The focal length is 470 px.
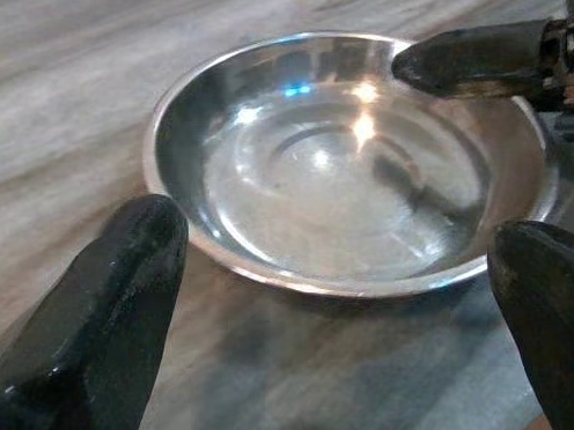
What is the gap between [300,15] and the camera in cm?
30.2

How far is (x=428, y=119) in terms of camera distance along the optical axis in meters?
0.222

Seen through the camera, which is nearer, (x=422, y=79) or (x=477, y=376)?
(x=477, y=376)

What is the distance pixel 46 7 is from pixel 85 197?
0.190m

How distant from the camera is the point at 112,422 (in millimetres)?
68

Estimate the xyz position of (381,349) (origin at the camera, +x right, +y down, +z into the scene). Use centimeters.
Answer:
(3.0, 4.2, 14.8)

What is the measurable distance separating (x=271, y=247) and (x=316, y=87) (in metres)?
0.102

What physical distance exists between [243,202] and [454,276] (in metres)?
0.090

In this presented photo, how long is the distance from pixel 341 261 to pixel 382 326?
0.029 m

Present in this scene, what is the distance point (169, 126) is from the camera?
19.0 cm

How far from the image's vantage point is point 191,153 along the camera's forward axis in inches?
7.96

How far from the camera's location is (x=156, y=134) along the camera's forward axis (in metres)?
0.180

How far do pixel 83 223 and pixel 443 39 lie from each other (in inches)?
6.60

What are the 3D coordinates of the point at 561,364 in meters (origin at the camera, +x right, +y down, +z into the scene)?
(0.044, 0.024, 0.074)

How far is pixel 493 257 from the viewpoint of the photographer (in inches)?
3.88

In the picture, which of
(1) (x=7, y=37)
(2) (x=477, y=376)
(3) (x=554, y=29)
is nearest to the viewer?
(2) (x=477, y=376)

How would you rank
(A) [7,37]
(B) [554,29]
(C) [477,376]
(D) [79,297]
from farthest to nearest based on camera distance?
(A) [7,37] → (B) [554,29] → (C) [477,376] → (D) [79,297]

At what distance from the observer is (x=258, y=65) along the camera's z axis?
22.6 cm

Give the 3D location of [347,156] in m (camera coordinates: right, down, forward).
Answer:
(0.027, -0.026, 0.208)

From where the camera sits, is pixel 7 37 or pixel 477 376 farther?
pixel 7 37

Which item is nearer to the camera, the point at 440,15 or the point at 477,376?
the point at 477,376

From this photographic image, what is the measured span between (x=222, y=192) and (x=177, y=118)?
0.119ft

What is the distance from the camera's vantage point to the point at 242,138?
0.217 meters
